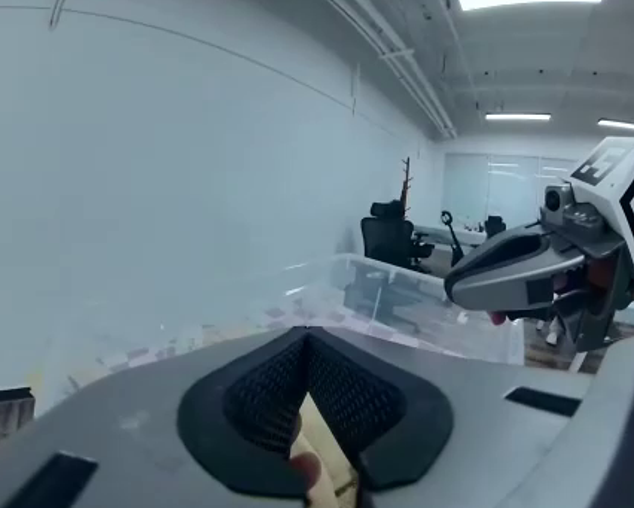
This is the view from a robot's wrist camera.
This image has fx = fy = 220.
The scene depth at the spot at pixel (250, 182) is 1.5 metres.
Along the camera's viewing axis, the spot at pixel (471, 267) is 0.2 metres out.
Ranking the spot at pixel (293, 133) and the spot at pixel (195, 54) by depth, the farther comes out as the spot at pixel (293, 133).
Taking depth into account, the spot at pixel (195, 54) and the spot at pixel (293, 133) are 0.9 metres apart.
